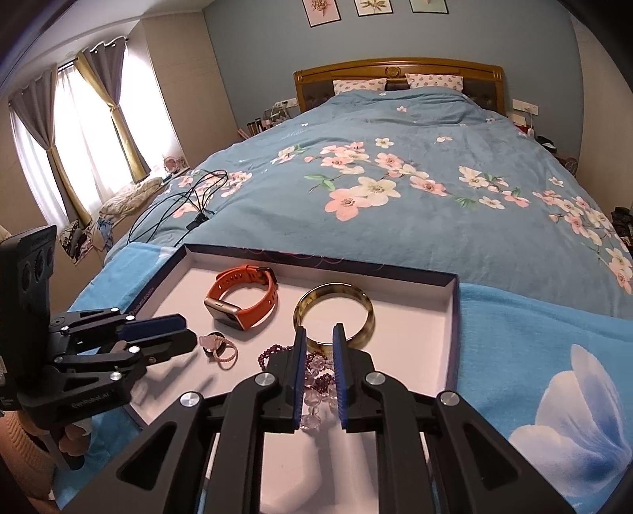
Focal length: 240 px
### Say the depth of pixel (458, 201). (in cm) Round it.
41

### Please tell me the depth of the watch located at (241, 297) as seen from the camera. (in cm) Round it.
23

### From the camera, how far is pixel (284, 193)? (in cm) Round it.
47

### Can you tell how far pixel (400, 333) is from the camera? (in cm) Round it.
17

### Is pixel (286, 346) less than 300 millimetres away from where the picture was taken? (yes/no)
Yes.

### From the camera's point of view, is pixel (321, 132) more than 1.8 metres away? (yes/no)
No.

